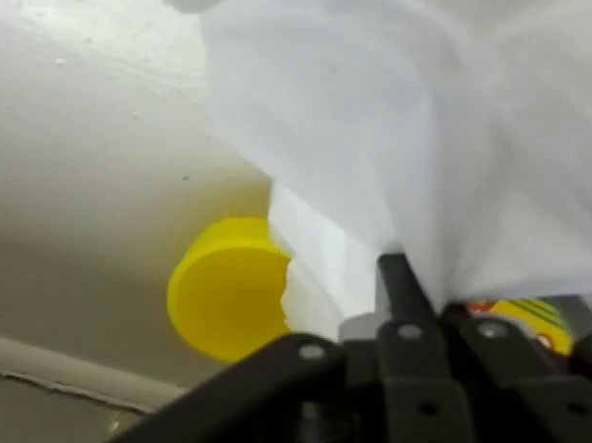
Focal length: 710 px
The picture puts the point at x=412, y=261 at a depth of 15.3 cm.
The offset in depth of the point at x=149, y=124 relative to the point at x=314, y=408 is 14.4 cm.
Looking through the camera, the point at x=161, y=208 is about 28.3 cm away.
The point at x=402, y=354 sits 12.2 cm from the camera.
